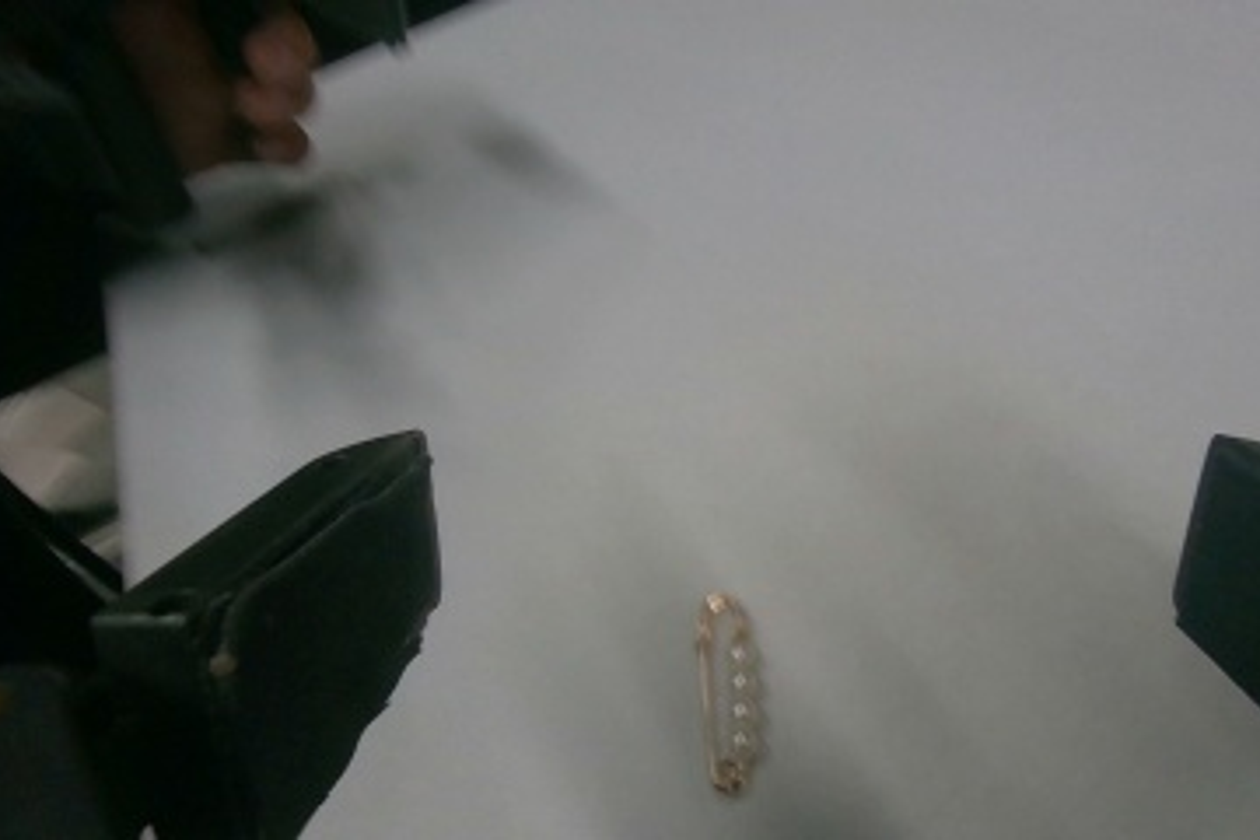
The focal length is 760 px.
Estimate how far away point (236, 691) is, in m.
0.06
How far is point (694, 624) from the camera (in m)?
0.16
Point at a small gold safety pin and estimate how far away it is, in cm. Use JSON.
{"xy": [729, 715], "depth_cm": 14.9}
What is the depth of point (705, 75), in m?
0.32
